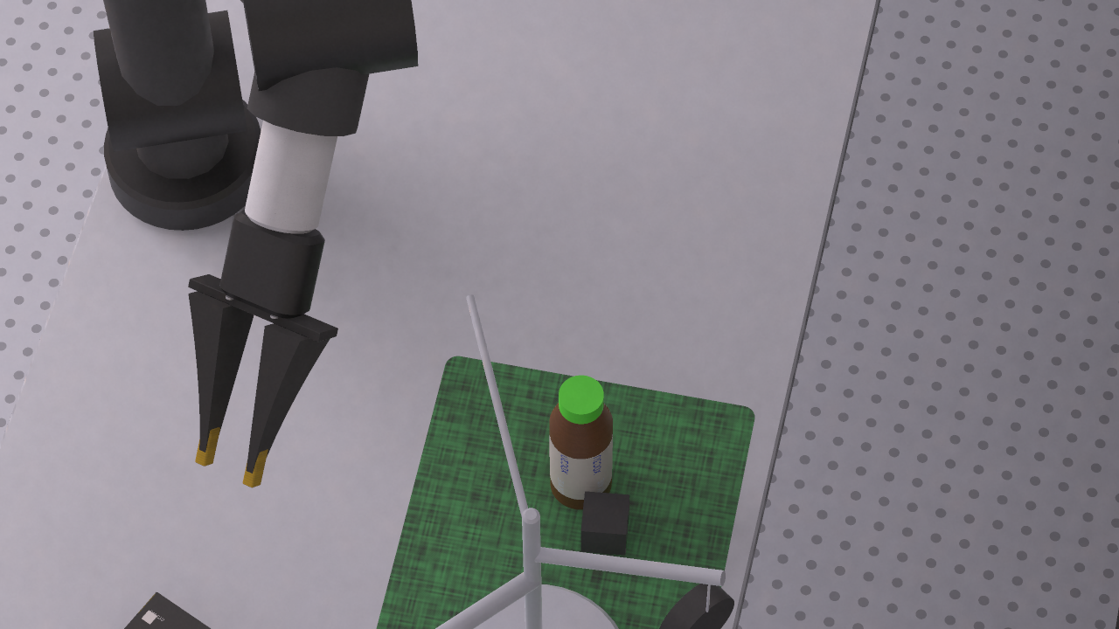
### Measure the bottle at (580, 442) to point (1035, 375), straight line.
0.94m

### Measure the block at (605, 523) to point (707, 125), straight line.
0.36m

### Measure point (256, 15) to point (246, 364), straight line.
0.47m

